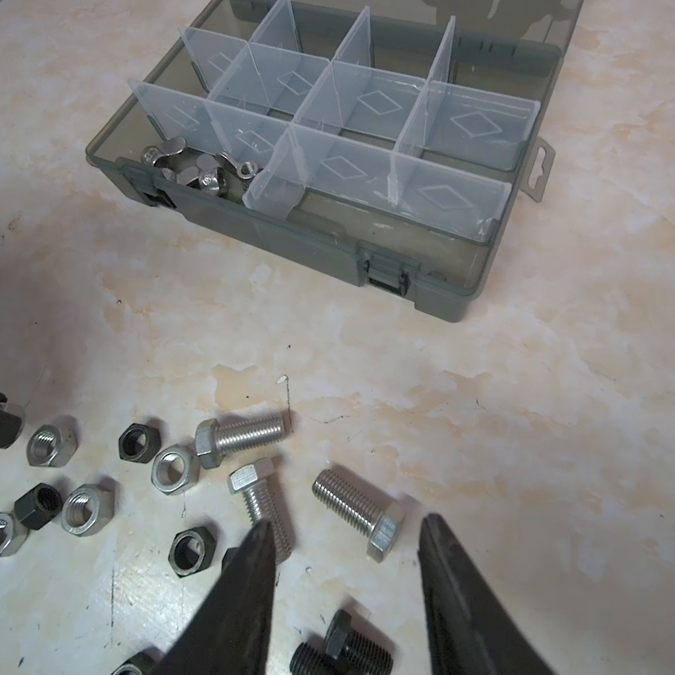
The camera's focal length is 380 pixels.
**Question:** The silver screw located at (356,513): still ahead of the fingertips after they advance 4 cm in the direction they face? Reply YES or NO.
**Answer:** YES.

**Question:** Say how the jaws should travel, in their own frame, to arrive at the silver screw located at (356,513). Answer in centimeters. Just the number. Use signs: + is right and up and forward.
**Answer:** 0.7, -8.6, 7.3

